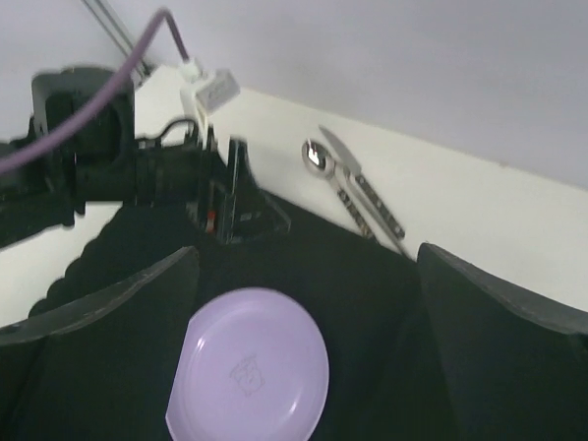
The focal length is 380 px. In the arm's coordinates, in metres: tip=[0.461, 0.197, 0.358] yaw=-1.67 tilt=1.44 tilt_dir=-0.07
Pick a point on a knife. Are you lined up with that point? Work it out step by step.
Knife: pixel (350, 162)
Where the gripper would land if lowered vertically: (371, 379)
Offset right in the picture ≈ -0.007 m
Offset up in the picture ≈ 0.299 m
Picture right, in the arm's axes = (cos(yaw), sin(yaw)) = (cos(-1.67), sin(-1.67)) = (-0.099, -0.995)
Picture up, in the arm's axes = (-sin(yaw), cos(yaw)) = (0.995, -0.099)
Move = offset right * picture right + offset up * picture up = -0.007 * (-0.099, -0.995) + 0.299 * (0.995, -0.099) = (0.298, -0.023) m
Target = tip + move = (0.461, 0.197) + (0.298, -0.023) = (0.759, 0.174) m
Distance to move = sqrt(0.298^2 + (-0.023)^2) = 0.299 m
Lined up (within 0.02 m)? 0.299 >= 0.02, so no
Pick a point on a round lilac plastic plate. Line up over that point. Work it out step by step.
Round lilac plastic plate: pixel (252, 379)
Where the gripper would land if lowered vertically: (371, 379)
Offset right in the picture ≈ -0.140 m
Offset up in the picture ≈ 0.003 m
Picture right, in the arm's axes = (cos(yaw), sin(yaw)) = (cos(-1.67), sin(-1.67)) = (-0.099, -0.995)
Picture up, in the arm's axes = (-sin(yaw), cos(yaw)) = (0.995, -0.099)
Move = offset right * picture right + offset up * picture up = -0.140 * (-0.099, -0.995) + 0.003 * (0.995, -0.099) = (0.017, 0.139) m
Target = tip + move = (0.461, 0.197) + (0.017, 0.139) = (0.478, 0.336) m
Distance to move = sqrt(0.017^2 + 0.139^2) = 0.140 m
Lined up already (within 0.02 m)? 0.140 >= 0.02, so no
